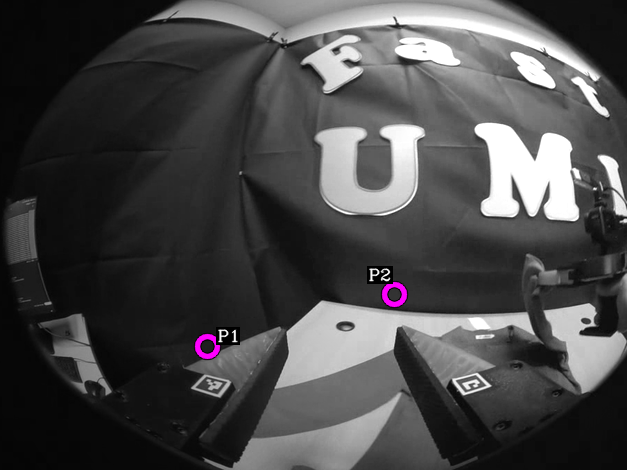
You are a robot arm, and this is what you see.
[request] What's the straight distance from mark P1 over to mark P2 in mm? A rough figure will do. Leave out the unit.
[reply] 673
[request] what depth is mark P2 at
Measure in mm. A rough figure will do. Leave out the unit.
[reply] 607
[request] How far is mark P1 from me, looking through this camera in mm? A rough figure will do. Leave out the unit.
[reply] 633
